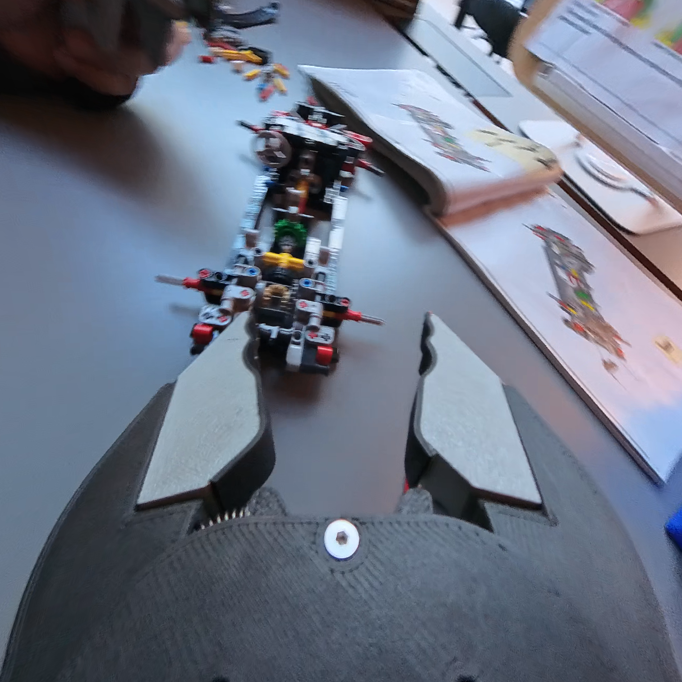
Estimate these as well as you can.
farther object (the spot at pixel (209, 219) | the spot at pixel (669, 30)) = the spot at pixel (669, 30)
the spot at pixel (671, 352) depth estimate = 10.1 inches
camera depth of the spot at pixel (649, 360) = 9.7 inches
camera depth of the spot at pixel (94, 267) = 6.9 inches
distance camera to the spot at pixel (133, 180) = 8.4 inches
measured depth of the spot at pixel (626, 414) = 8.3 inches
